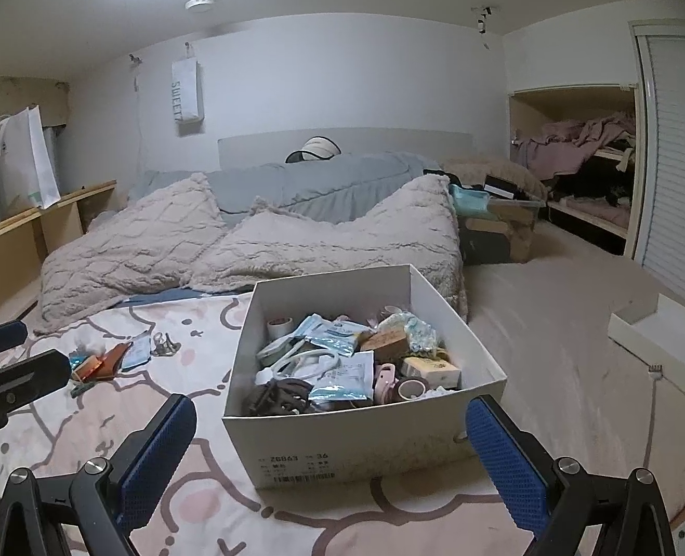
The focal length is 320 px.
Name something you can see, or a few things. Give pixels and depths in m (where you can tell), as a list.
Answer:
- cable (655, 395)
- orange-brown pouch (109, 356): 0.480 m
- metal hair clip (166, 345): 0.522 m
- box lid (673, 348)
- white cardboard box (330, 441): 0.256 m

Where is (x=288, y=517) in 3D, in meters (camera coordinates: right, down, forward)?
(-0.050, 0.227, 0.240)

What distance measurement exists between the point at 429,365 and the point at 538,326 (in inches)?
13.35

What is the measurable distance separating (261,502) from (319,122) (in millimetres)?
1374

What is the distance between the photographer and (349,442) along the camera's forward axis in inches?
10.21

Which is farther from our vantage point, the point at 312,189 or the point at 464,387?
the point at 312,189

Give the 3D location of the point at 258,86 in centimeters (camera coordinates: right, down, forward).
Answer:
(-35.7, -84.4, 118.7)

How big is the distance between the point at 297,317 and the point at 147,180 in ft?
3.052

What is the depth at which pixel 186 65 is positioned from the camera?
100.9 centimetres

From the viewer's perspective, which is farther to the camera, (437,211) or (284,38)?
(284,38)

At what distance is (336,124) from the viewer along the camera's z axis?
130.0 cm

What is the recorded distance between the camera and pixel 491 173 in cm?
114.7

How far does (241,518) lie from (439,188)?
760 mm

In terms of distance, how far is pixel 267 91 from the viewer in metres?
1.203

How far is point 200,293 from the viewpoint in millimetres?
719

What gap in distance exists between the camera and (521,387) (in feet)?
1.328

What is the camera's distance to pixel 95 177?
3.945ft
